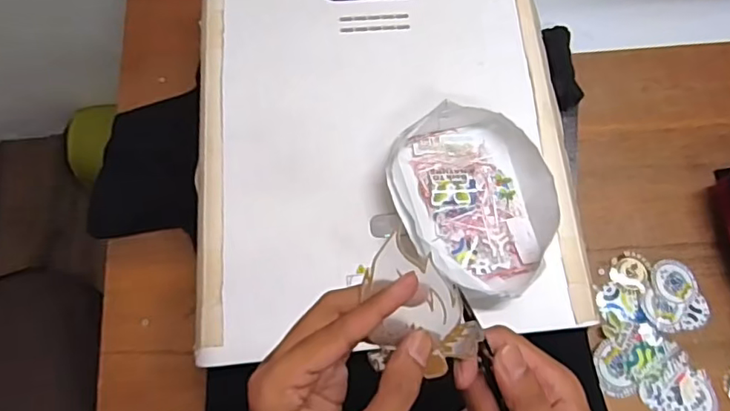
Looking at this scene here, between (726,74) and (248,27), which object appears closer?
(248,27)

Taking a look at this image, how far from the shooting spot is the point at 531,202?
585 millimetres

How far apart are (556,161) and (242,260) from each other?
13.88 inches

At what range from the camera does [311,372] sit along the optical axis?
29.4 centimetres

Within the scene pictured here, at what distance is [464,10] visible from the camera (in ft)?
2.142

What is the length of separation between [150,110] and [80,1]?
4.086 ft

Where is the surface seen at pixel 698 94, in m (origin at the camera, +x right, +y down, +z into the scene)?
(0.515, -0.171, 0.815)

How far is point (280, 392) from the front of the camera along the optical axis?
0.290 metres

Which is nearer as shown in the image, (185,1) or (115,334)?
(115,334)

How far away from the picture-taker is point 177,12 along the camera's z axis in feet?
2.832

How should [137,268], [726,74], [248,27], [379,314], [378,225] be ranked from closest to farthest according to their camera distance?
[379,314] → [378,225] → [248,27] → [137,268] → [726,74]

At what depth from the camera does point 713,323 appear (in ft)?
2.352

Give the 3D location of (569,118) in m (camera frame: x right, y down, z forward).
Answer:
(0.303, -0.129, 0.798)

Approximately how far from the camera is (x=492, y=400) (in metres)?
0.328

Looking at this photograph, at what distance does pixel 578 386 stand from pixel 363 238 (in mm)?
297

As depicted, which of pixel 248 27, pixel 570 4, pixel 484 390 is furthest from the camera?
pixel 570 4

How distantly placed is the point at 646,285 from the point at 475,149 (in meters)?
0.329

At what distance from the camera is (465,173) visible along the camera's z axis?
0.586 metres

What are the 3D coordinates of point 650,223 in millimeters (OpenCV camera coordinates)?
(399, 25, 756)

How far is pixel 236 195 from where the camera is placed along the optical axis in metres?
0.599

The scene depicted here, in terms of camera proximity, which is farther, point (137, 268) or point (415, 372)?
point (137, 268)

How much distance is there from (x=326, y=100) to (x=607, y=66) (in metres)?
0.460

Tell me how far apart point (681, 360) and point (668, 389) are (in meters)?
0.040
